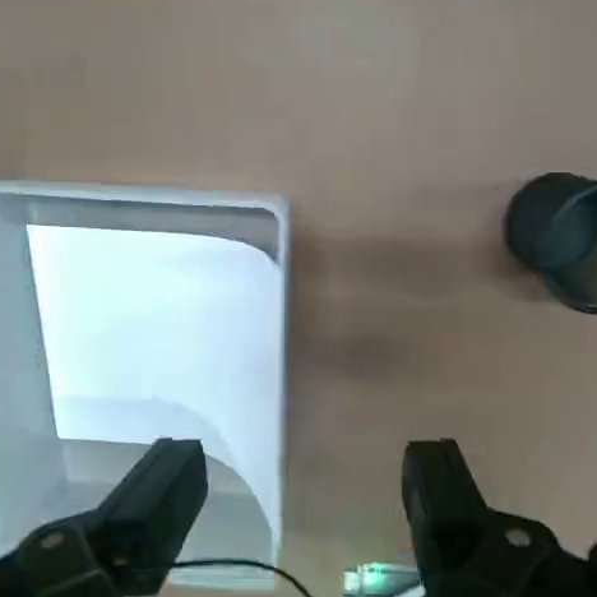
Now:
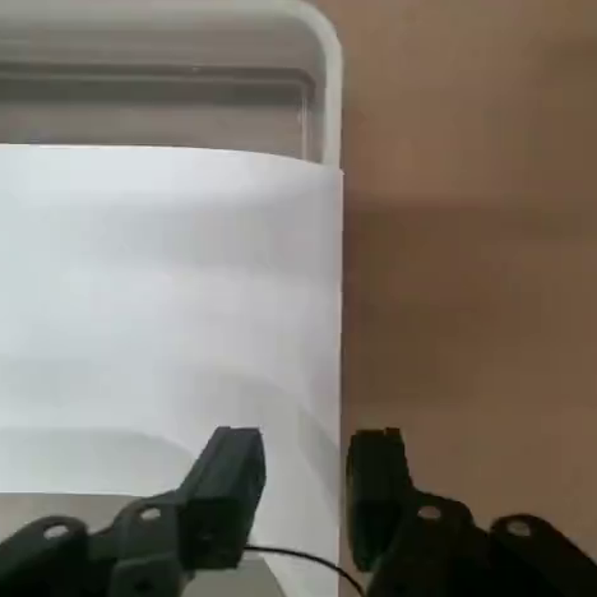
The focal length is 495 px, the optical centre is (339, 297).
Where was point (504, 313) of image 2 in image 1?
[397, 336]
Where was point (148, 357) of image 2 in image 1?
[183, 355]
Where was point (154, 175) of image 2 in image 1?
[195, 250]
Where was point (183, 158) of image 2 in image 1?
[211, 242]
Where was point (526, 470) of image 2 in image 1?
[417, 438]
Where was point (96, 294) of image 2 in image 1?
[155, 315]
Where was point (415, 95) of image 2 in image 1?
[341, 212]
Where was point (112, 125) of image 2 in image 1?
[174, 223]
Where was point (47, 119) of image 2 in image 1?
[138, 218]
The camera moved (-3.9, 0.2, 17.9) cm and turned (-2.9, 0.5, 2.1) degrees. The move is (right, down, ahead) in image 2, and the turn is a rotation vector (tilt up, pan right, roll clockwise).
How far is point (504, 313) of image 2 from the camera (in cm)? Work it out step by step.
Match in image 1: (397, 336)
Lens distortion: small
Without the rotation = (397, 336) rotated by (2.9, -0.5, -2.1) degrees = (393, 309)
Parallax in x = 393 - 504 = -111 px
Pixels from centre = 393 - 339 = 54 px
Depth = (focal length * move right - pixels from centre * move ahead) / parallax = (495 * (-3.9) - 54 * 17.9) / (-111) = (-1930.5 - 966.6) / (-111) = -2897.1 / (-111) = 26.1 cm
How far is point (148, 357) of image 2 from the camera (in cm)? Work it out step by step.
Match in image 1: (183, 355)
Lens distortion: small
Without the rotation = (183, 355) rotated by (2.9, -0.5, -2.1) degrees = (181, 336)
Parallax in x = 181 - 148 = 33 px
Pixels from centre = 181 - 339 = -158 px
Depth = (focal length * move right - pixels from centre * move ahead) / parallax = (495 * (-3.9) - (-158) * 17.9) / 33 = (-1930.5 - (-2828.2)) / 33 = 897.7 / 33 = 27.2 cm
